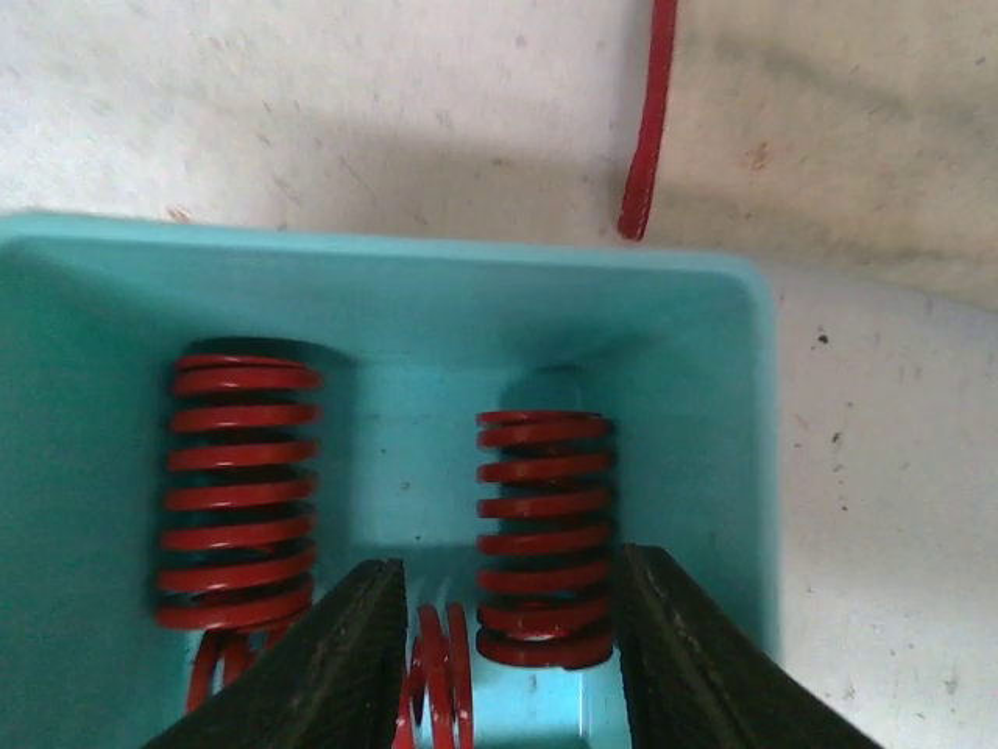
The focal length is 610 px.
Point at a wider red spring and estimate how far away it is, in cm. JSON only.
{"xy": [546, 615], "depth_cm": 12.0}
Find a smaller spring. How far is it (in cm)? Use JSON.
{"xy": [442, 659], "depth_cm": 11.7}
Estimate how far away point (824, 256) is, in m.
0.162
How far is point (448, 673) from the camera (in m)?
0.118
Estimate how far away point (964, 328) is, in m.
0.179
